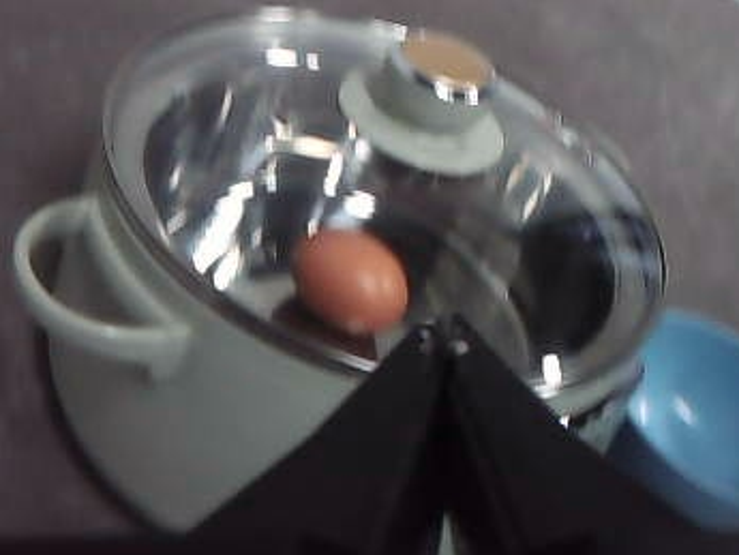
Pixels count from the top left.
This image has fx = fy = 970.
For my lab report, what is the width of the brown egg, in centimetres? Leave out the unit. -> 4.9
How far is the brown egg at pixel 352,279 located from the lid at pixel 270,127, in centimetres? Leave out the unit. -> 9.0
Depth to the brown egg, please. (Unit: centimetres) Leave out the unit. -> 42.9
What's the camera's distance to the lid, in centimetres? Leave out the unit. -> 46.8
